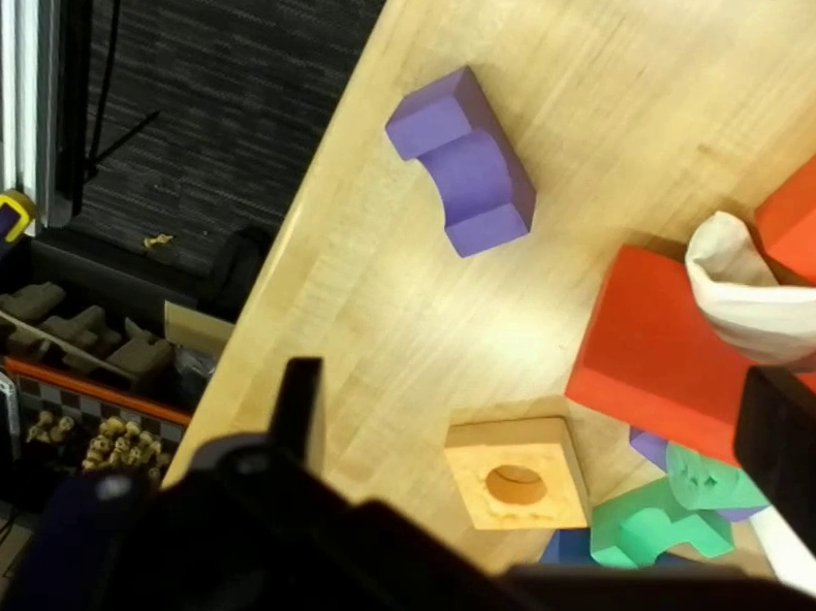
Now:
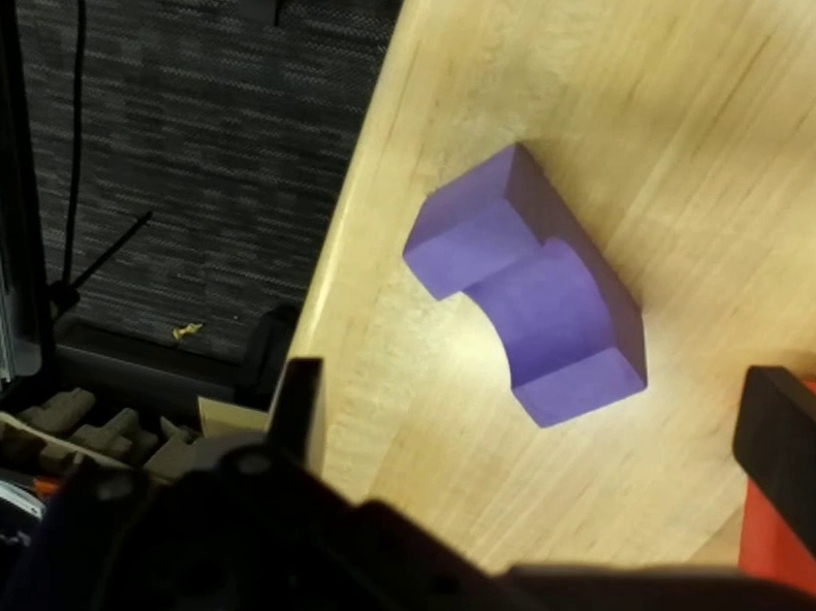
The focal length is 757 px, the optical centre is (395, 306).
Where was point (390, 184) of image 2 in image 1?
[380, 85]
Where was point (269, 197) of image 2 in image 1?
[250, 122]
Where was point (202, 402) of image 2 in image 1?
[168, 306]
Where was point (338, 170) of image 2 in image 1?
[317, 102]
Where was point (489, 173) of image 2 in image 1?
[446, 82]
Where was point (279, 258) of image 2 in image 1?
[253, 181]
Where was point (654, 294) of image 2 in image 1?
[545, 181]
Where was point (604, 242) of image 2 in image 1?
[516, 140]
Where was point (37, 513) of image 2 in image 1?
[6, 390]
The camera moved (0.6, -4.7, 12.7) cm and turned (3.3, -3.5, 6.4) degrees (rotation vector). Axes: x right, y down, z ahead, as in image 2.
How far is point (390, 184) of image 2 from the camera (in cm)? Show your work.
In image 1: (380, 85)
Lens distortion: small
With the camera's turn undone = (380, 85) rotated by (-3.3, 3.5, -6.4) degrees = (404, 132)
Shift in y = 132 - 184 = -52 px
Pixels from centre = 132 - 306 = -174 px
Depth = (focal length * move down - pixels from centre * move ahead) / shift = (757 * (-4.7) - (-174) * 12.7) / (-52) = (-3557.9 - (-2209.8)) / (-52) = -1348.1 / (-52) = 25.9 cm
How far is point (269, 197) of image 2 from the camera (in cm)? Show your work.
In image 1: (250, 122)
Lens distortion: small
With the camera's turn undone = (250, 122) rotated by (-3.3, 3.5, -6.4) degrees = (282, 183)
Shift in y = 183 - 197 = -14 px
Pixels from centre = 183 - 306 = -123 px
Depth = (focal length * move down - pixels from centre * move ahead) / shift = (757 * (-4.7) - (-123) * 12.7) / (-14) = (-3557.9 - (-1562.1)) / (-14) = -1995.8 / (-14) = 142.6 cm
